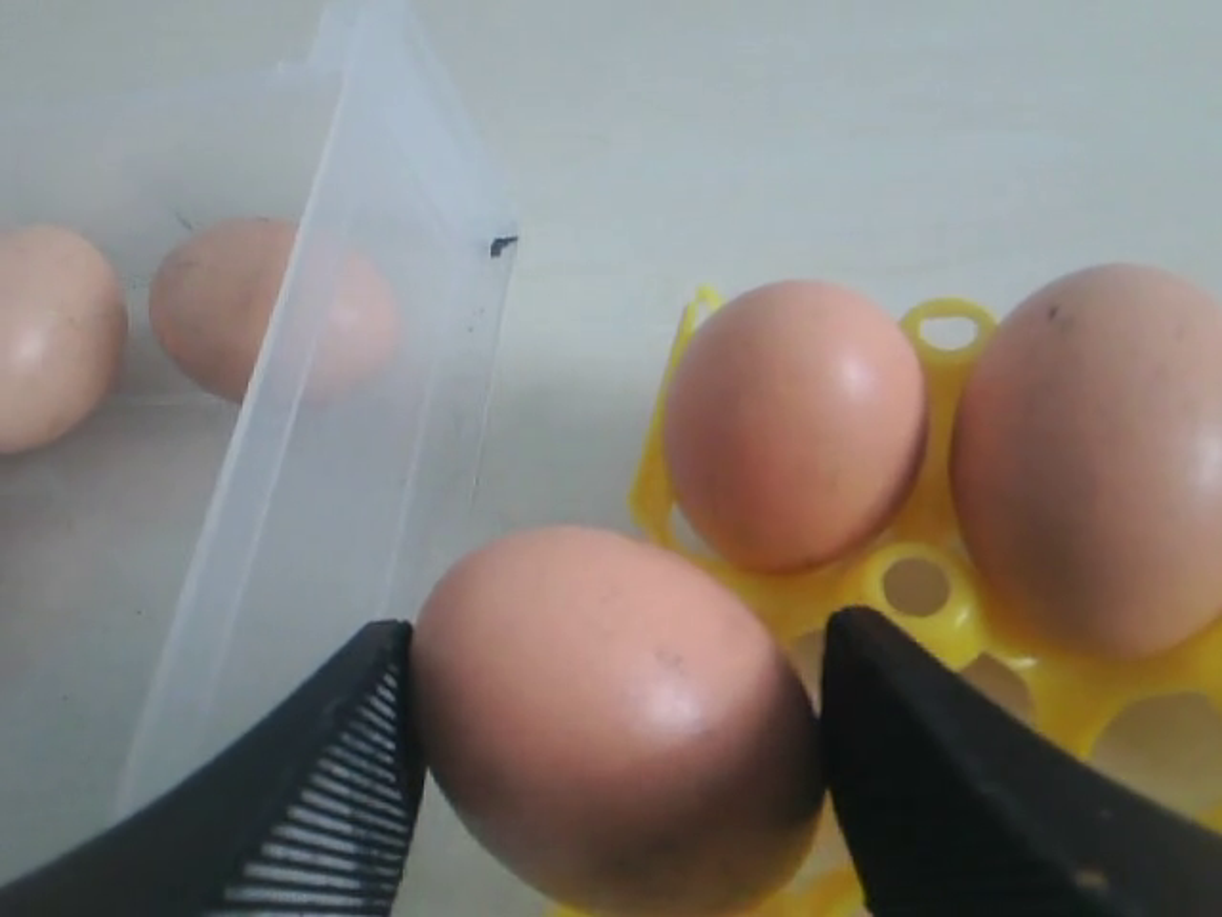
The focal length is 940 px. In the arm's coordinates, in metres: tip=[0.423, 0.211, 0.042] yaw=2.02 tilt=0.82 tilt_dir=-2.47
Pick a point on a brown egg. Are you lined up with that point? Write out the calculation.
Brown egg: pixel (611, 734)
Where the gripper would land if lowered vertically: (619, 686)
Offset right in the image ≈ 0.004 m
Offset up in the image ≈ -0.008 m
Image right, in the arm's axes = (cos(yaw), sin(yaw)) = (cos(2.02), sin(2.02)) = (-0.434, 0.901)
Image up, in the arm's axes = (-sin(yaw), cos(yaw)) = (-0.901, -0.434)
Move = offset right * image right + offset up * image up = 0.004 * (-0.434, 0.901) + (-0.008) * (-0.901, -0.434) = (0.005, 0.007) m
Goal = tip + move = (0.423, 0.211) + (0.005, 0.007) = (0.428, 0.218) m
Distance to move = sqrt(0.005^2 + 0.007^2) = 0.009 m
Lined up (within 0.02 m)? 0.009 < 0.02, so yes
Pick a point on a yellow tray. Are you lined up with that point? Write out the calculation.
Yellow tray: pixel (921, 583)
Where the gripper would land if lowered vertically: (619, 686)
Offset right in the image ≈ 0.041 m
Offset up in the image ≈ 0.018 m
Image right, in the arm's axes = (cos(yaw), sin(yaw)) = (cos(2.02), sin(2.02)) = (-0.434, 0.901)
Image up, in the arm's axes = (-sin(yaw), cos(yaw)) = (-0.901, -0.434)
Move = offset right * image right + offset up * image up = 0.041 * (-0.434, 0.901) + 0.018 * (-0.901, -0.434) = (-0.034, 0.029) m
Goal = tip + move = (0.423, 0.211) + (-0.034, 0.029) = (0.389, 0.240) m
Distance to move = sqrt((-0.034)^2 + 0.029^2) = 0.045 m
Lined up (within 0.02 m)? 0.045 >= 0.02, so no
